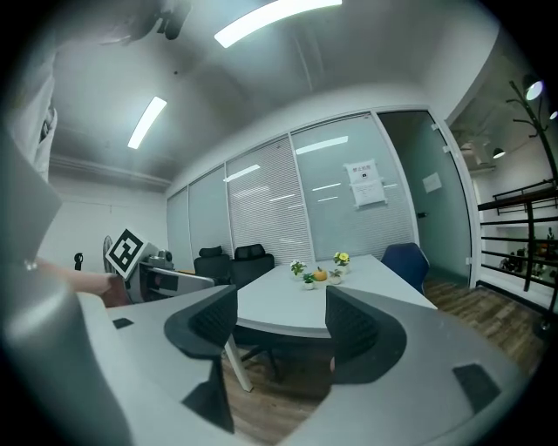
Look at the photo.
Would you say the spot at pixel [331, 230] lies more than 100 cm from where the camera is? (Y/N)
Y
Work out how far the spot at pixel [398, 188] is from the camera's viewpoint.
106.9 cm
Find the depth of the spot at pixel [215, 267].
161.5 cm
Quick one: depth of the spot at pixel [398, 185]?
106.8 cm
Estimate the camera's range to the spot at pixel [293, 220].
150.1 cm
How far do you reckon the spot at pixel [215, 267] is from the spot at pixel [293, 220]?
119.1 cm
